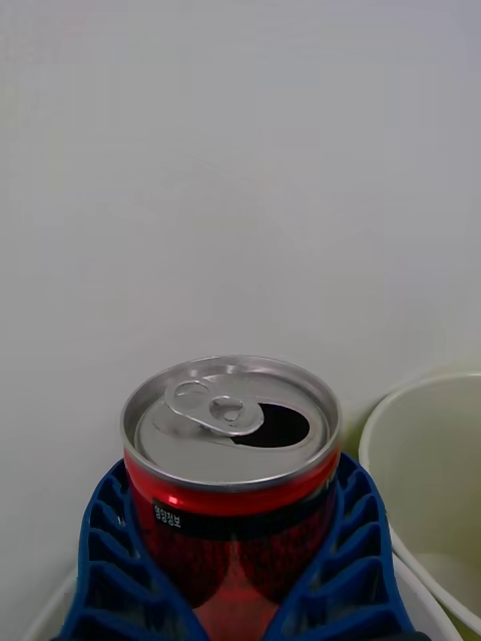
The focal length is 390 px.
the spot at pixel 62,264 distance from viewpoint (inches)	6.4
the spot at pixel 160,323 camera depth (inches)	7.5
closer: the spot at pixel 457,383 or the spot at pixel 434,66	spot at pixel 434,66
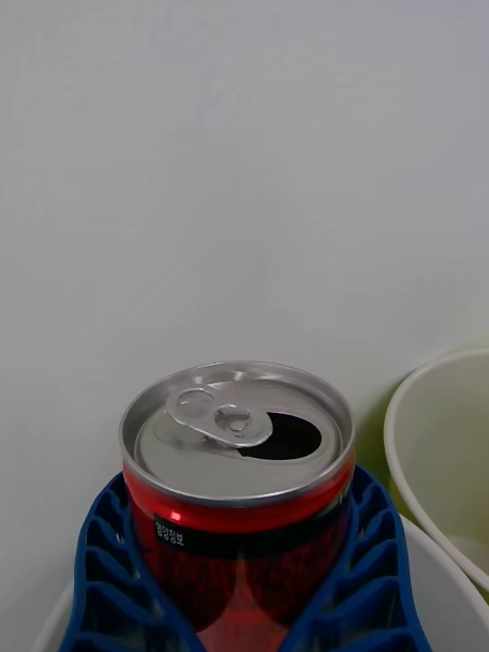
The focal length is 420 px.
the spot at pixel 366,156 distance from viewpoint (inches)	8.2
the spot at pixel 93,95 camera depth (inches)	6.0
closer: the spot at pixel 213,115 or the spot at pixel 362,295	spot at pixel 213,115
